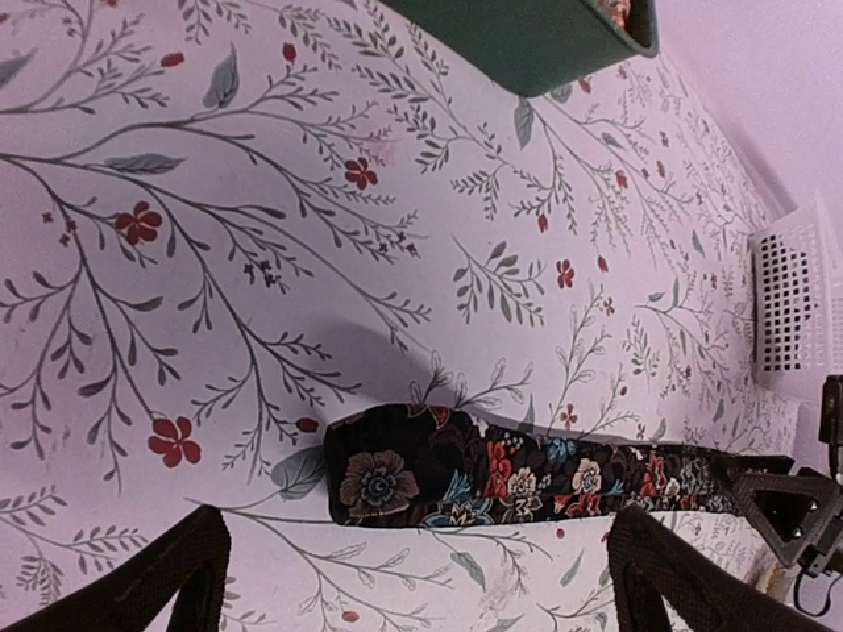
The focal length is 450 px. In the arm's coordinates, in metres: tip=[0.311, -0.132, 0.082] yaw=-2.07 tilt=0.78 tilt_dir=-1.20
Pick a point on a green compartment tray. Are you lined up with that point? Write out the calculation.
Green compartment tray: at (534, 46)
Spot straight below the gripper: (341, 489)
Error right in the picture ~ 0.087 m
Error up in the picture ~ 0.190 m
Picture right, in the arm's axes = (cos(yaw), sin(yaw)) = (cos(-2.07), sin(-2.07)) = (-0.479, -0.878)
Picture up, in the arm's axes = (-sin(yaw), cos(yaw)) = (0.878, -0.479)
Move = error right * picture right + error up * picture up = 0.087 * (-0.479, -0.878) + 0.190 * (0.878, -0.479) = (0.125, -0.167) m
Target = tip + move = (0.311, -0.132) + (0.125, -0.167) = (0.436, -0.299) m
Length of the move = sqrt(0.125**2 + (-0.167)**2) = 0.209 m
Lined up (within 0.02 m)? 0.209 >= 0.02, so no
